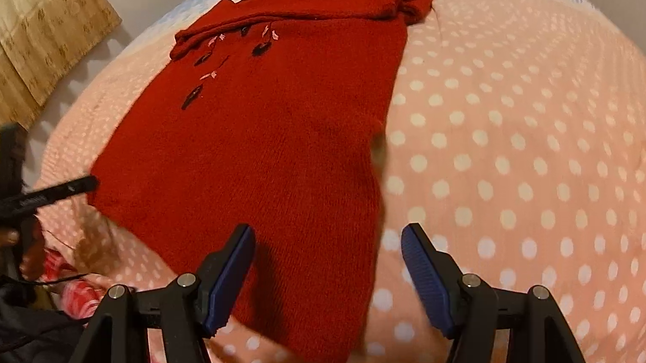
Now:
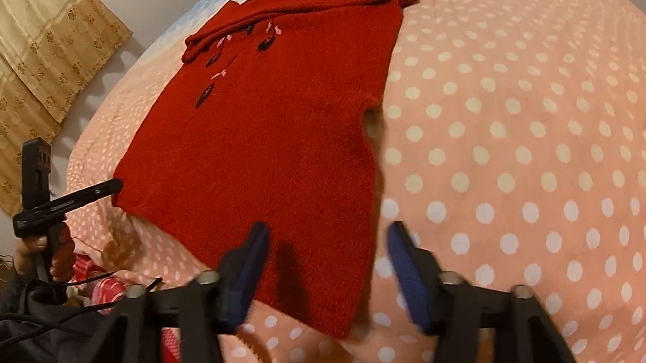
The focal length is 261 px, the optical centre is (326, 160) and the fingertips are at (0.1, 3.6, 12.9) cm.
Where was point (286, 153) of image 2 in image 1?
[281, 170]
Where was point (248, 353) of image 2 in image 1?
out of view
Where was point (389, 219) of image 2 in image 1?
[390, 251]
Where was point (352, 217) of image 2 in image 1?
[352, 247]
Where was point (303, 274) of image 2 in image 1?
[296, 302]
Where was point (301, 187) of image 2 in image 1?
[297, 208]
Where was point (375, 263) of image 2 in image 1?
[373, 296]
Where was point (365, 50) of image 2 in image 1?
[368, 68]
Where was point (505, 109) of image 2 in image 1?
[511, 144]
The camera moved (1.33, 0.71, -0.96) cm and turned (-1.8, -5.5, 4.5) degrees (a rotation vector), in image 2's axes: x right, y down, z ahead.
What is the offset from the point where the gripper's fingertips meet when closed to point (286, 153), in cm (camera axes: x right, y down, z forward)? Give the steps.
Same point in image 1: (281, 170)
Lens distortion: small
Without the rotation = (281, 170) rotated by (1.8, 5.5, -4.5) degrees = (307, 164)
Parallax in x = 307 - 286 = 21 px
Pixels from centre = 307 - 326 = -19 px
Depth = (focal length * move right - pixels from centre * move ahead) / parallax = (261 * 1.33 - (-19) * (-0.96)) / 21 = (347.13 - 18.24) / 21 = 328.89 / 21 = 15.7 cm
Right of the camera = (x - centre x) * depth / focal length = (286 - 326) * 15.7 / 261 = -2.4 cm
Down from the camera = (y - centre y) * depth / focal length = (153 - 160) * 15.7 / 261 = -0.4 cm
Offset = (right, down, depth) - fingertips = (-2.4, -0.4, 15.7) - (0.1, 3.6, 12.9) = (-2.5, -4.0, 2.8) cm
Between the fingers? no
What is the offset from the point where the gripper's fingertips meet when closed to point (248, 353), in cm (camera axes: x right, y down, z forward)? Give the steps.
Same point in image 1: out of view, so can't triangulate
Depth ≈ 12.5 cm
Right of the camera ≈ -4.9 cm
Down from the camera ≈ 12.1 cm
Offset = (right, down, depth) - fingertips = (-4.9, 12.1, 12.5) - (0.1, 3.6, 12.9) = (-5.0, 8.5, -0.4) cm
Between the fingers? no
